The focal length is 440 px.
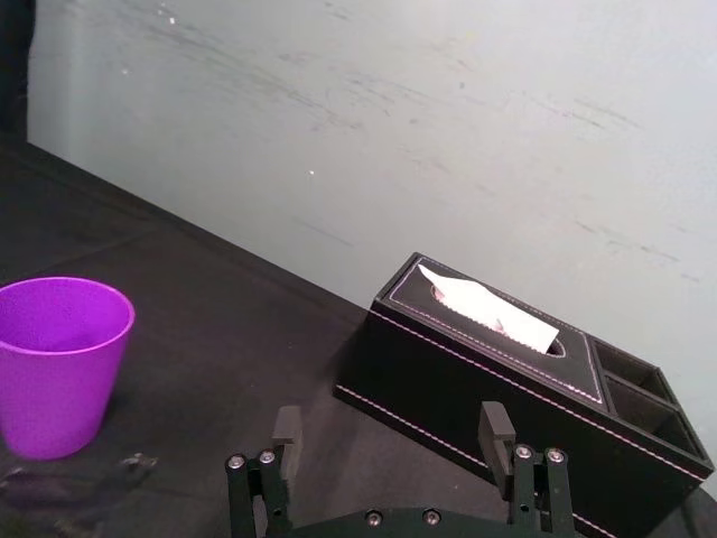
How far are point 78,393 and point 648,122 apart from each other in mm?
668

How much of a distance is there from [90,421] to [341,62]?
0.604 m

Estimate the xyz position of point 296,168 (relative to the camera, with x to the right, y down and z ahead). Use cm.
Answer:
(-11.2, -18.2, 74.6)

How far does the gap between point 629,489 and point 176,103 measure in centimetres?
84.0

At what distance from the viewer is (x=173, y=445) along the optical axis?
26.5 centimetres

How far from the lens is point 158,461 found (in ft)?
0.832

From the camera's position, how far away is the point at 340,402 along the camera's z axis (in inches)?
13.68

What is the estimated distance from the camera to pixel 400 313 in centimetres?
30.7

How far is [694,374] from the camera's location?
645mm

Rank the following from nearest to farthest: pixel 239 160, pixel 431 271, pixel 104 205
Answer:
pixel 431 271 < pixel 104 205 < pixel 239 160

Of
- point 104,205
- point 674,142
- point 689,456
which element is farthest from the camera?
point 674,142

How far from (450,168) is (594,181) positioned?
198mm

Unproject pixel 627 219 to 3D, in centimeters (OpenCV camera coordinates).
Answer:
(36.7, -7.9, 60.7)

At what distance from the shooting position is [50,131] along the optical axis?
2.944 ft

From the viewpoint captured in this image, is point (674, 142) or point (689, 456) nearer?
point (689, 456)

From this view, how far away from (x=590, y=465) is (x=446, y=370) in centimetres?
11.4

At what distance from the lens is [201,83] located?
755 millimetres

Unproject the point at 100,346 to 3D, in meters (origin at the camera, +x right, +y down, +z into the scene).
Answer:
(-0.121, 0.033, 0.202)

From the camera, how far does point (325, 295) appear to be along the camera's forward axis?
48.5 cm

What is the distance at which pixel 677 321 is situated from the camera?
0.628m

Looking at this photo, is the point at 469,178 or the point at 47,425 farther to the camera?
the point at 469,178

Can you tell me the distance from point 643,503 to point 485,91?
0.523 m

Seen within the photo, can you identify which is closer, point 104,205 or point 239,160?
point 104,205
